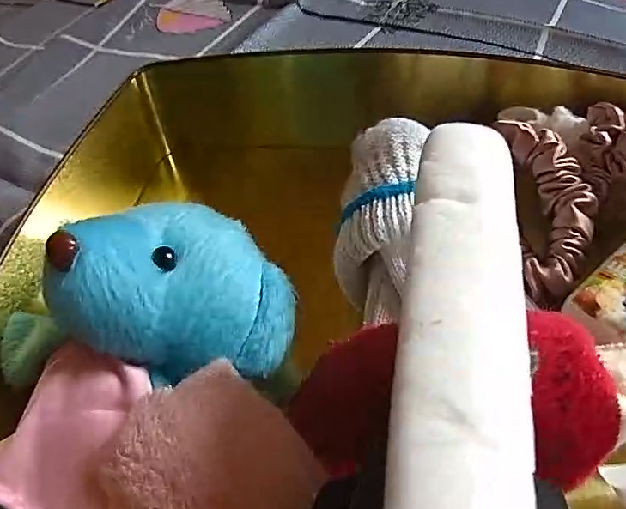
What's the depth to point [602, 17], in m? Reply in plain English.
Point [602, 17] has a depth from the camera of 0.331 m.

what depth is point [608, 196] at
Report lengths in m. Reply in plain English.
Point [608, 196] lies at roughly 0.176 m from the camera.

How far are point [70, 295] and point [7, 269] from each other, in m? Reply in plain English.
A straight line from point [70, 295] to point [7, 269] would be 0.057 m long.

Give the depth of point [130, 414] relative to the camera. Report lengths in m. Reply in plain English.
Point [130, 414] lies at roughly 0.130 m from the camera.

